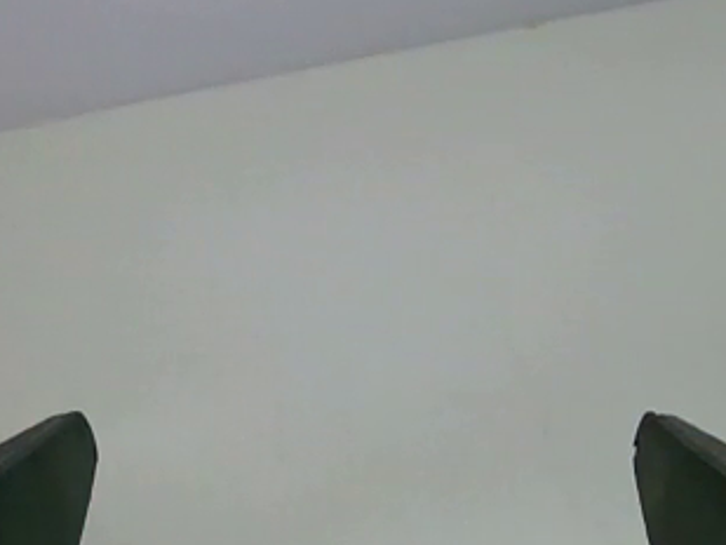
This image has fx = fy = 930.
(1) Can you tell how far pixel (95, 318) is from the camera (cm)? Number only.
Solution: 47.8
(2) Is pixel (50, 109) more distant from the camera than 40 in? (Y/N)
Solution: N
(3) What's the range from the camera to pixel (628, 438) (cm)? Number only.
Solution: 49.8
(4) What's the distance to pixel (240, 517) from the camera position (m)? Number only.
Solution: 0.449
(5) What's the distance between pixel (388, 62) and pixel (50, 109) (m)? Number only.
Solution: 0.200
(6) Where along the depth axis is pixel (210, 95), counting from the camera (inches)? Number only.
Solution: 21.5
